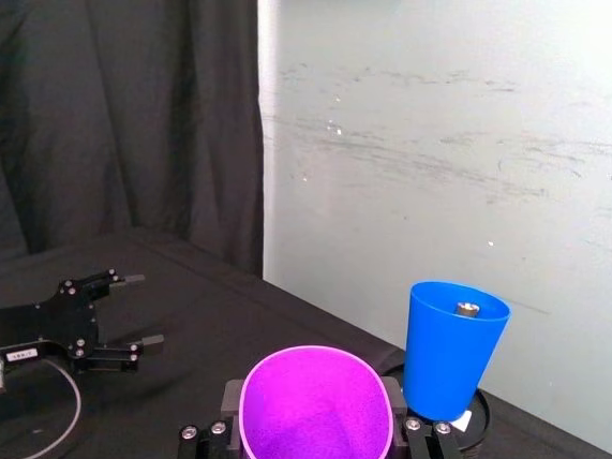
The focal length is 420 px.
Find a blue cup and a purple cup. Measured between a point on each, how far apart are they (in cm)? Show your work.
Blue cup: at (450, 345), depth ≈ 25.8 cm
Purple cup: at (315, 406), depth ≈ 16.8 cm
Gap across the image ≈ 9.1 cm
Depth gap = 25.8 - 16.8 = 9.0 cm
Distance = sqrt(gap across the image^2 + depth gap^2) = sqrt(9.1^2 + 9.0^2) = 12.8 cm
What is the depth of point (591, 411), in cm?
65.8
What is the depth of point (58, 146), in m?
0.721
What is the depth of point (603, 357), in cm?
61.9
